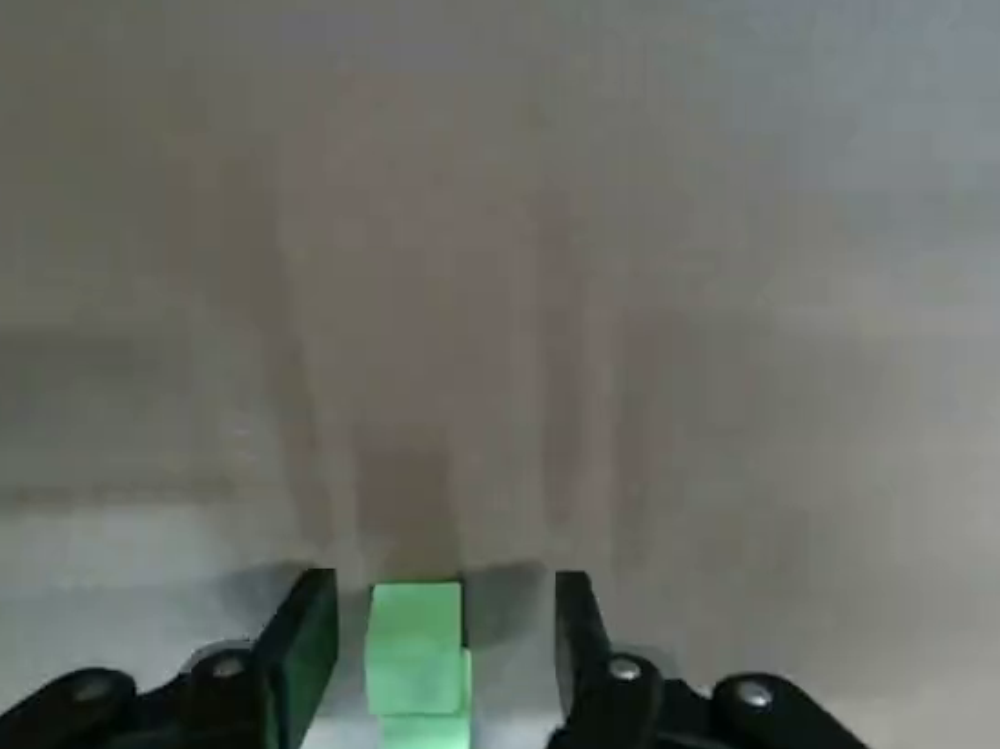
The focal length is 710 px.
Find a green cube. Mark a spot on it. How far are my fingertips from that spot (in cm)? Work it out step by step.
Where the fingertips would meet: at (448, 604), depth ~ 15.6 cm
Green cube: at (416, 618), depth ~ 14.5 cm
Ahead = object depth - fingertip depth = 14.5 - 15.6 = -1.1 cm
Right of the fingertips ~ -0.6 cm
Down from the fingertips ~ 0.0 cm
Total distance = sqrt(ahead**2 + right**2 + down**2) = sqrt((-1.1)**2 + (-0.6)**2 + 0.0**2) = 1.3 cm
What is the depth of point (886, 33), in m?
0.122
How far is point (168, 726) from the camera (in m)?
0.093
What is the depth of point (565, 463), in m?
0.150
